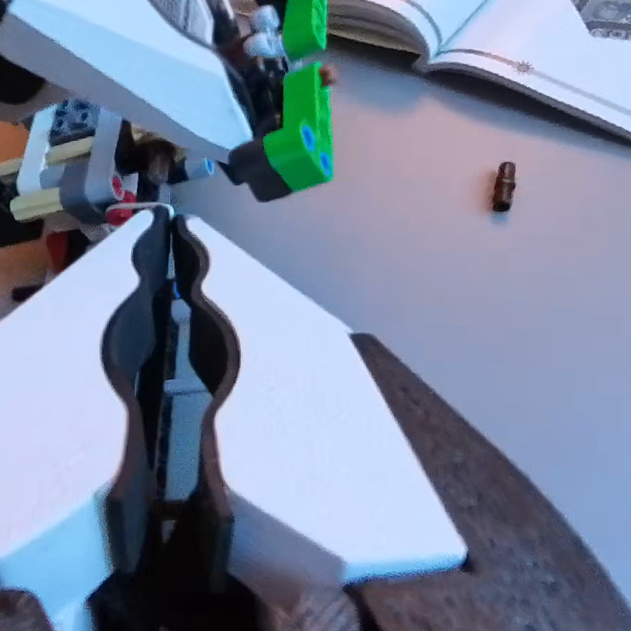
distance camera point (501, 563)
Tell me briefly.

Somewhere near 7.1 cm.

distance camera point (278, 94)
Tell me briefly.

Somewhere near 13.4 cm.

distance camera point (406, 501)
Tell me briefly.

Somewhere near 7.5 cm.

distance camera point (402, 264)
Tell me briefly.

Somewhere near 19.3 cm.

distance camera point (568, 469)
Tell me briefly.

Somewhere near 16.4 cm.

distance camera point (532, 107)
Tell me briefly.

Somewhere near 21.9 cm.

